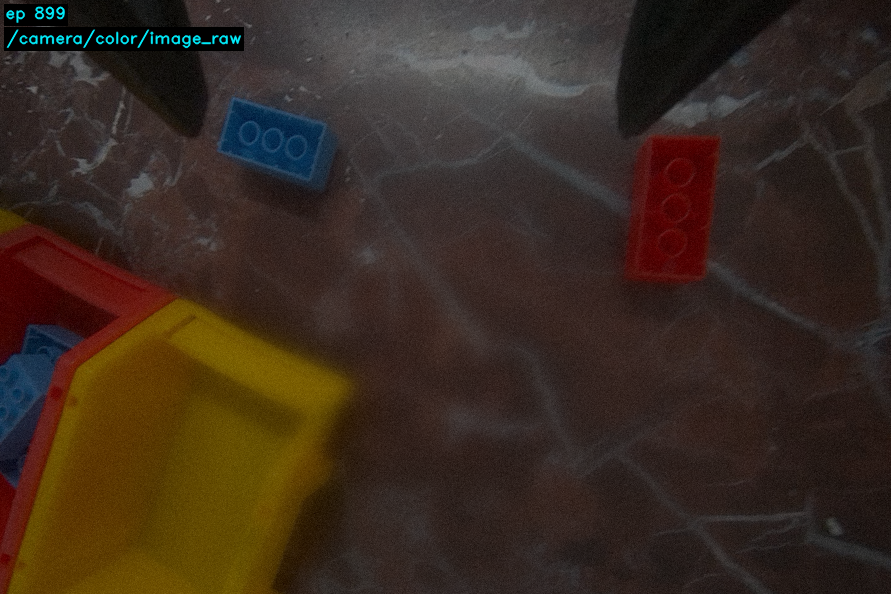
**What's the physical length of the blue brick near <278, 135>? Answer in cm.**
7.0 cm

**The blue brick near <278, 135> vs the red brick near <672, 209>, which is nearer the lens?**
The red brick

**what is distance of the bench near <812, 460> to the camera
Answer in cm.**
21.2 cm

